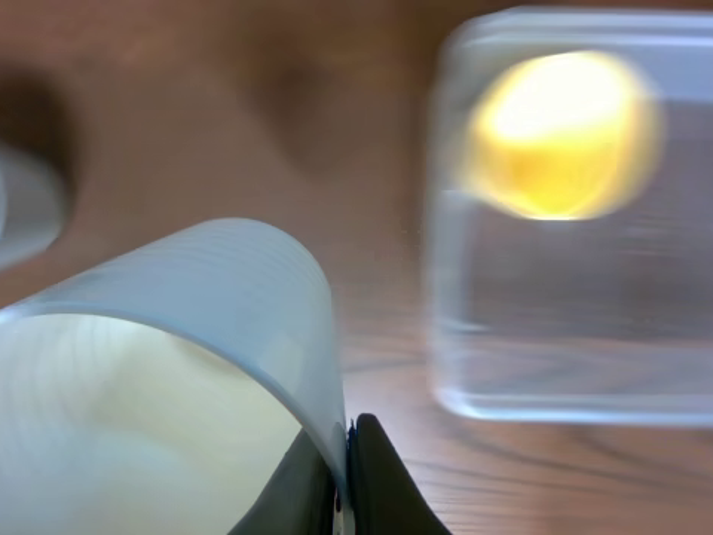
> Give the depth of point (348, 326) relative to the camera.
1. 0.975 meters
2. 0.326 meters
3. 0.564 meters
2.
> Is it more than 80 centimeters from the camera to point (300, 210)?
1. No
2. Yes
1.
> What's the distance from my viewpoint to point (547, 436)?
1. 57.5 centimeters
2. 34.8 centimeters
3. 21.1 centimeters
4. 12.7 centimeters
2.
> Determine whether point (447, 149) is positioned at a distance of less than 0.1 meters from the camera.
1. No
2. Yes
1.
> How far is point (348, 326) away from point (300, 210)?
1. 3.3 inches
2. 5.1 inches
1.
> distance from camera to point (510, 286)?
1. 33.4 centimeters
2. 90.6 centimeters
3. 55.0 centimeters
1.
